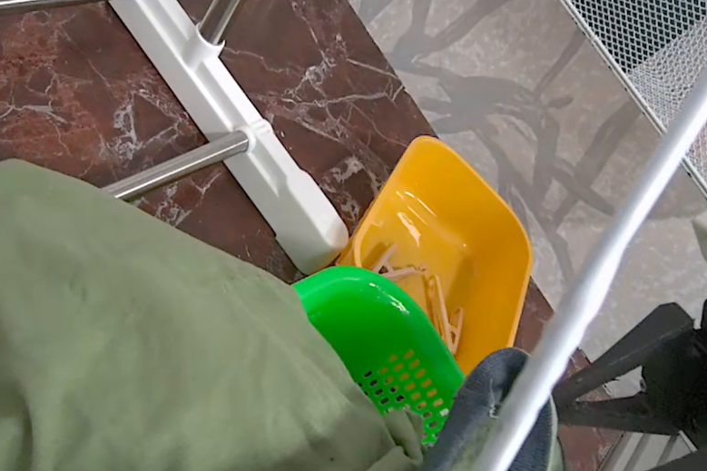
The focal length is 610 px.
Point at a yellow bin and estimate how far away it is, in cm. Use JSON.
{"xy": [437, 236], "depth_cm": 64.1}
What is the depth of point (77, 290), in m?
0.291
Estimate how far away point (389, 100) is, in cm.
72.5
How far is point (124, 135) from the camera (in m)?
0.484
